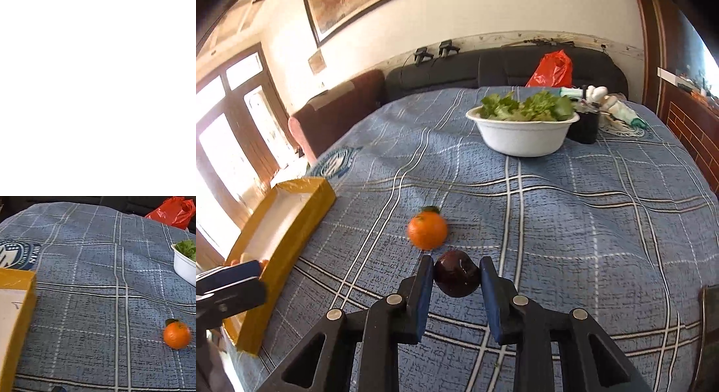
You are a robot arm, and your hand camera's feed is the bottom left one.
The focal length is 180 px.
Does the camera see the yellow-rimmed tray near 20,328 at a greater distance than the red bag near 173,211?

No.

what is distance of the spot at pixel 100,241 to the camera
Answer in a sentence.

It's about 15.5 in away.

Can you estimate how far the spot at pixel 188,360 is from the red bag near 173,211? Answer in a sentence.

It comes to 39.0 in.

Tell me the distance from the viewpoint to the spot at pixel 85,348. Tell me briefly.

8.4 in, roughly.

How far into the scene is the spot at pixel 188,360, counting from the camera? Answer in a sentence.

The depth is 8.4 in.

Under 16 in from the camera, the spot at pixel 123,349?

Yes.

